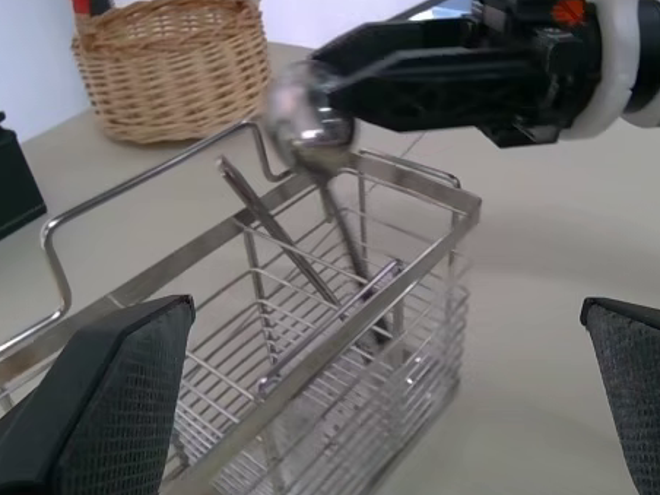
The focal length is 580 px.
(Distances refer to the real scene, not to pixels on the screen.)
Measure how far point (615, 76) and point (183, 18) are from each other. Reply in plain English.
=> distance from point (615, 76) to point (183, 18) is roughly 59.3 centimeters
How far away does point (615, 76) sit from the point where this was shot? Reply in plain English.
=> The camera sees point (615, 76) at a depth of 21.1 centimeters.
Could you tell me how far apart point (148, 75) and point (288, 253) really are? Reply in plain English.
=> Going straight from point (148, 75) to point (288, 253) covers 37.9 centimeters.
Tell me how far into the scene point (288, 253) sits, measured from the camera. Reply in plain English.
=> Point (288, 253) lies at roughly 25.2 centimeters from the camera.
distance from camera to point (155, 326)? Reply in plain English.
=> The distance from the camera to point (155, 326) is 8.5 centimeters.
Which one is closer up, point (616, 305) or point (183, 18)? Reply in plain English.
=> Measured from the camera, the closer of point (616, 305) and point (183, 18) is point (616, 305).
